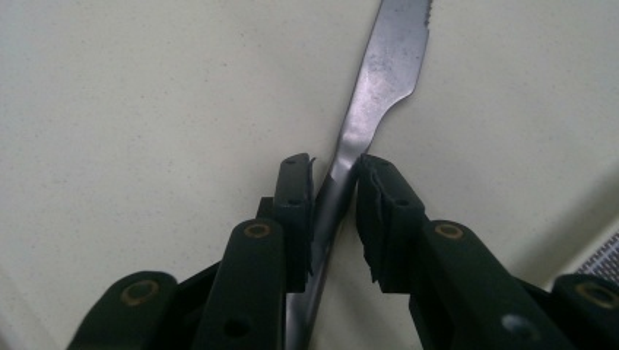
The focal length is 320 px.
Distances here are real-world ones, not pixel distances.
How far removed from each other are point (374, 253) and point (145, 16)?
118 millimetres

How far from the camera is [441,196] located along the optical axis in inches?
4.34

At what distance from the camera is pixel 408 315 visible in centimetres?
10.5

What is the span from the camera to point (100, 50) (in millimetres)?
117

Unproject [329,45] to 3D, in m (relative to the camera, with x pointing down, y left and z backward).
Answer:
(-0.048, -0.008, -0.118)

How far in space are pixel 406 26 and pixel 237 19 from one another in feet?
0.205

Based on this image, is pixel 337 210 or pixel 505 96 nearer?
pixel 337 210

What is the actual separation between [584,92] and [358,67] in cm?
8.3

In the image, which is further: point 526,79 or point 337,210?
point 526,79

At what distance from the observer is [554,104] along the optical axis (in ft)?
0.375

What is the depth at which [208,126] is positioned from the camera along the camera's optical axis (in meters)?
0.114

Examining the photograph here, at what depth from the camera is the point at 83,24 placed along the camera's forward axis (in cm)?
11.9

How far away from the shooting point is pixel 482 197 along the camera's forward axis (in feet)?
0.361

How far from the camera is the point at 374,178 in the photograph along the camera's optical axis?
0.084 meters

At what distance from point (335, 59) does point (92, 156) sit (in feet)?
0.309

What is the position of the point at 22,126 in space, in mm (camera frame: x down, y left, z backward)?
(-18, 103, -114)

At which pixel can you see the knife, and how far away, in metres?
(365, 131), 0.101 metres
